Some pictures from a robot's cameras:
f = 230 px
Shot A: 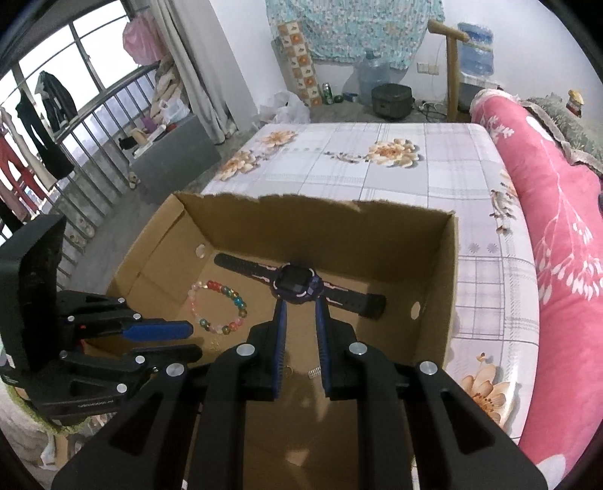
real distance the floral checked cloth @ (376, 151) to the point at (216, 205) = 30 cm
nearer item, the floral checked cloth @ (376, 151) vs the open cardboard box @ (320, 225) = the open cardboard box
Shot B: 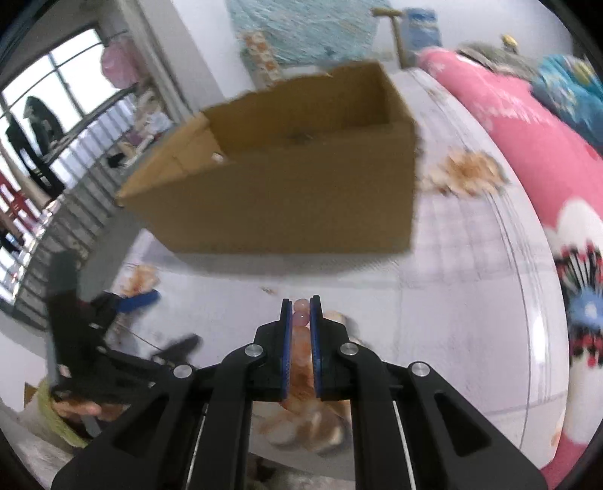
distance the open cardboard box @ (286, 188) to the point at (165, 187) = 10 cm
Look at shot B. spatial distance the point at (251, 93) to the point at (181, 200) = 22 cm
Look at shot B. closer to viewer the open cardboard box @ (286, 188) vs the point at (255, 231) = the open cardboard box @ (286, 188)
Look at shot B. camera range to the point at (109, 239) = 157 cm
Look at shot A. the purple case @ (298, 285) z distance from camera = 24 cm
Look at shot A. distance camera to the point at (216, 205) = 23 cm
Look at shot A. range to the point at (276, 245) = 25 cm
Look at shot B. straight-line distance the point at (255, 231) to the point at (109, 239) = 217 cm
